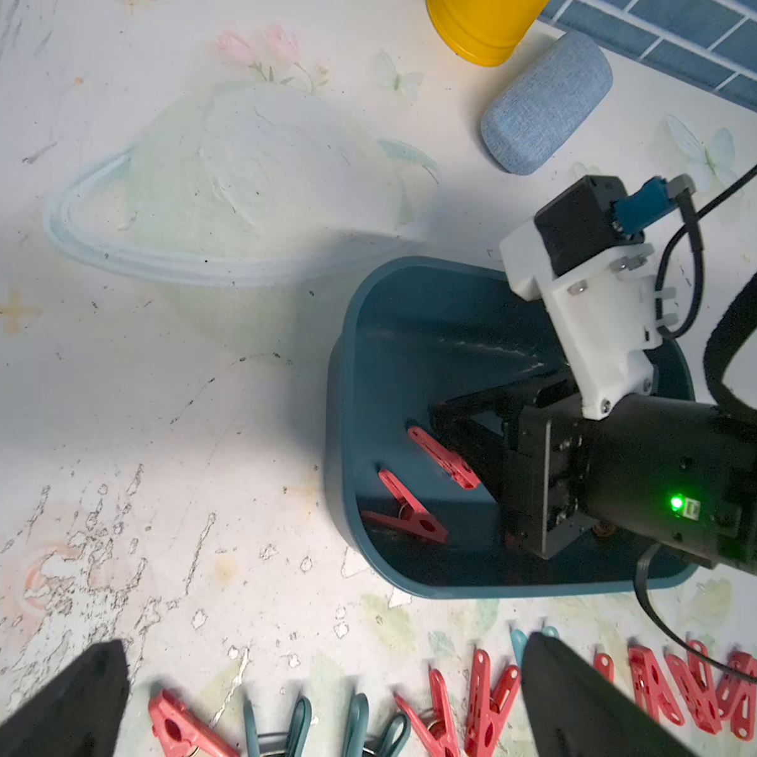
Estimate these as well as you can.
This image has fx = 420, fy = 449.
forward reach from fingertips to the dark teal storage box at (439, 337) - 22.3 cm
the light blue case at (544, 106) distance along gripper axis - 33.2 cm
left or right from the fingertips to the red clothespin at (489, 708) - right
the light blue case side-to-side offset relative to the gripper - right by 17.3 cm
axial distance tip to the red clothespin at (489, 708) - 9.2 cm
